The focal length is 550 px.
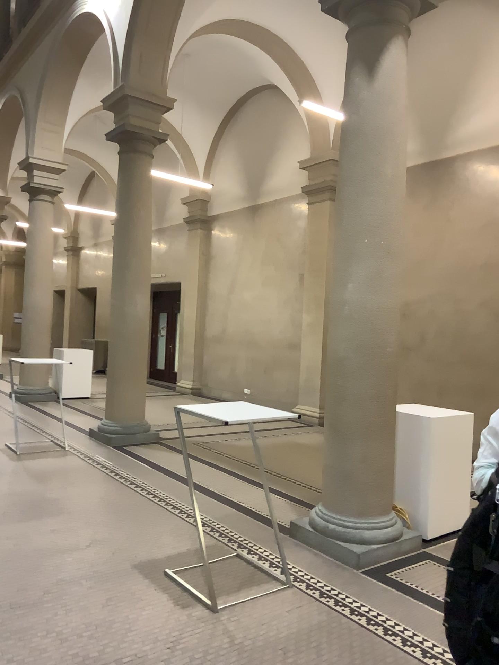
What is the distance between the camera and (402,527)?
13.9ft

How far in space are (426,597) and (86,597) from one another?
6.77 ft

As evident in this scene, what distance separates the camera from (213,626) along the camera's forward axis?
3.01 metres

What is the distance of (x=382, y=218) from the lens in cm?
402

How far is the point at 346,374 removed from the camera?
13.6ft

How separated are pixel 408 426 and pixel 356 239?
159 cm

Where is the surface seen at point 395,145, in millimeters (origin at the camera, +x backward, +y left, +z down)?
(-4059, -1072, -1316)

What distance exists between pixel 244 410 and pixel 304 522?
4.26ft

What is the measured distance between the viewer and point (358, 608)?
10.7 ft

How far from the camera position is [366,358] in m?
4.06

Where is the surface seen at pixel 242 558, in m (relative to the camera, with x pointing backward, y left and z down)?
(-3.88, 0.05, 1.63)

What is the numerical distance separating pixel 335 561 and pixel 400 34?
12.7 ft

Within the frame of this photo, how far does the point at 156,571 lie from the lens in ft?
11.7

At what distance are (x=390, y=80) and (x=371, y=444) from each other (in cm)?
268

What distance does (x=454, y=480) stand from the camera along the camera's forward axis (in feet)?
15.1

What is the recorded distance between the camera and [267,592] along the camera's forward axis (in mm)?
3416

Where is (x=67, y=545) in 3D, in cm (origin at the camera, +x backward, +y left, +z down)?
(-390, 127, 155)
